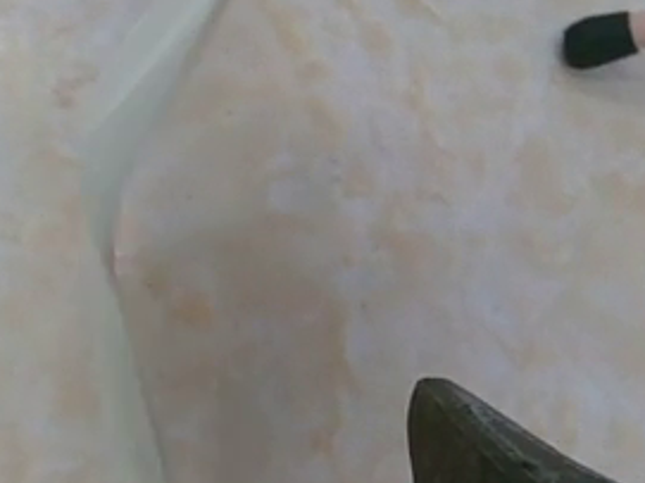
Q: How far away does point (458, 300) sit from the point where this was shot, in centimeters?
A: 37.6 cm
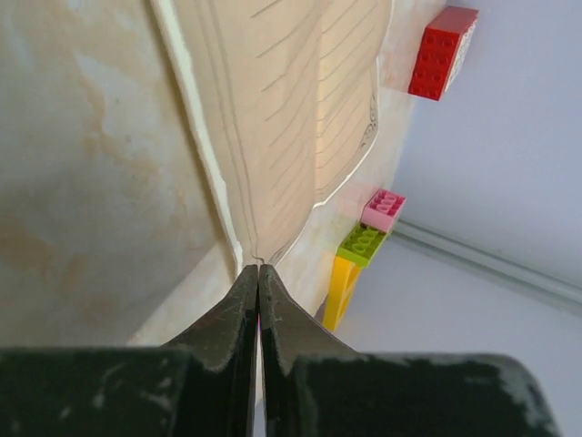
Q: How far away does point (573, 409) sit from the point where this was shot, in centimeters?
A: 42.3 cm
